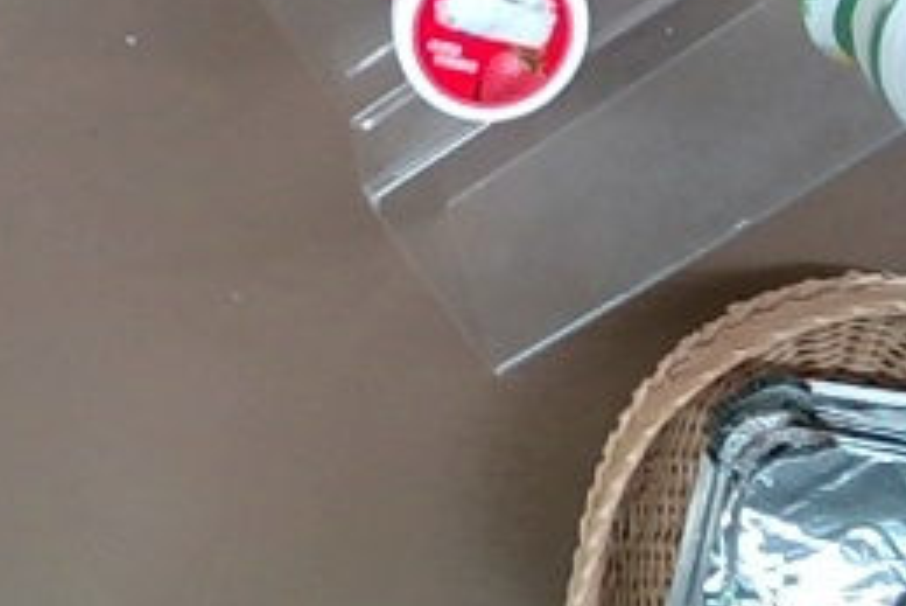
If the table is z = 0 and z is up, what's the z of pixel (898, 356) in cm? 1.7
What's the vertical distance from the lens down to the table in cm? 54.1
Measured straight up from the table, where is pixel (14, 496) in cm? 0.0
